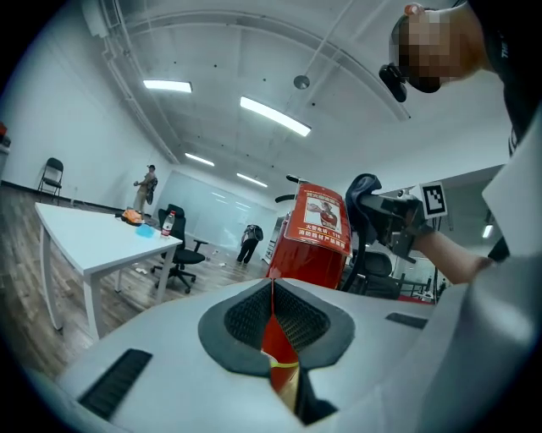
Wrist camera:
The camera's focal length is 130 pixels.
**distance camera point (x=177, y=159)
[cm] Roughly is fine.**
I'd estimate 453cm.

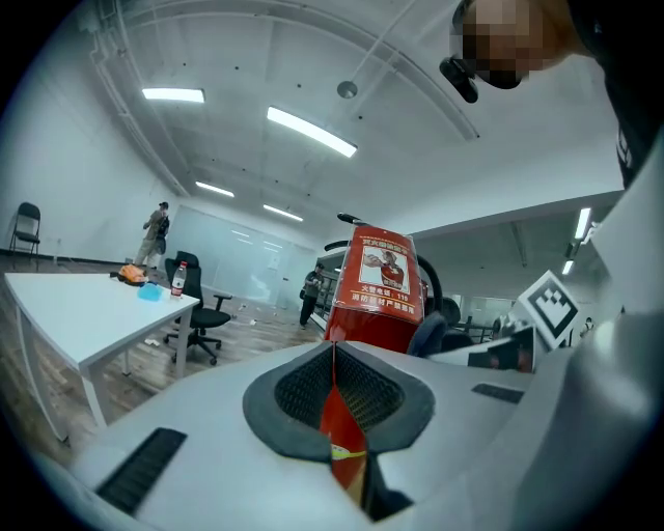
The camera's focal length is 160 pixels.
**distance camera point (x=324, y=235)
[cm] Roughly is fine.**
I'd estimate 591cm.

